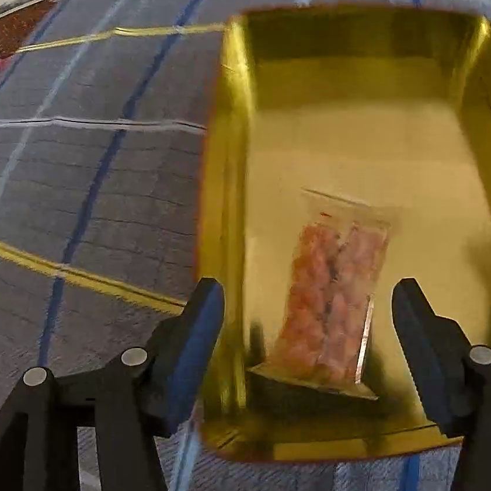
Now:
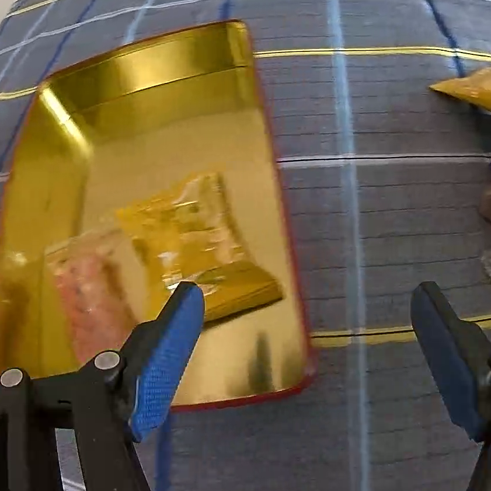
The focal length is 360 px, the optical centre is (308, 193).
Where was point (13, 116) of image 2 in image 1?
[143, 55]
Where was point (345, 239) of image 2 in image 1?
out of view
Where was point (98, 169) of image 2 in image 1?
[303, 137]
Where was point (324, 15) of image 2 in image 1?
out of view
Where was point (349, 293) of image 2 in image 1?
out of view
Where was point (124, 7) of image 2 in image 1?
out of view
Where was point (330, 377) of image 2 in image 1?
out of view
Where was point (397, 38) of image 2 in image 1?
out of view
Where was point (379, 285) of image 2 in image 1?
out of view
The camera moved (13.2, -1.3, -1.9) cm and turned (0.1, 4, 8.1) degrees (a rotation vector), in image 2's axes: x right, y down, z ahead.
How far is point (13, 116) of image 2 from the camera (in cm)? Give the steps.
In image 1: (143, 55)
Lens distortion: too large to triangulate
Estimated depth ≈ 27.0 cm
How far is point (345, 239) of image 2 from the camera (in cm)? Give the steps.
In image 1: out of view, so can't triangulate
Estimated depth ≈ 20.3 cm
